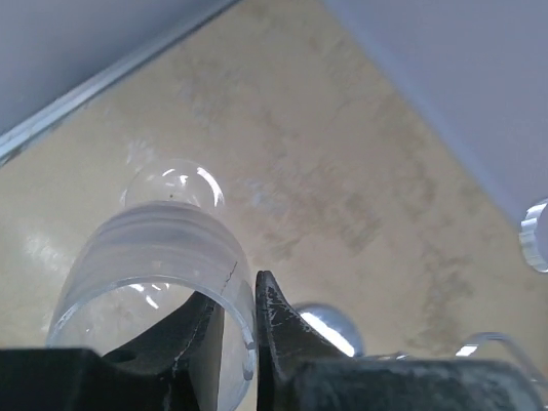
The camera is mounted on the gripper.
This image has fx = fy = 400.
Estimate the distance from the camera to the point at (x=270, y=93). -> about 23.1 inches
Depth of the point at (x=334, y=201) from the viewer? -> about 23.2 inches
Distance from camera: which is greater, the point at (x=21, y=163) or the point at (x=468, y=275)? -> the point at (x=468, y=275)
For this image, is the point at (x=281, y=9) less than 20 inches away from the camera? -> no
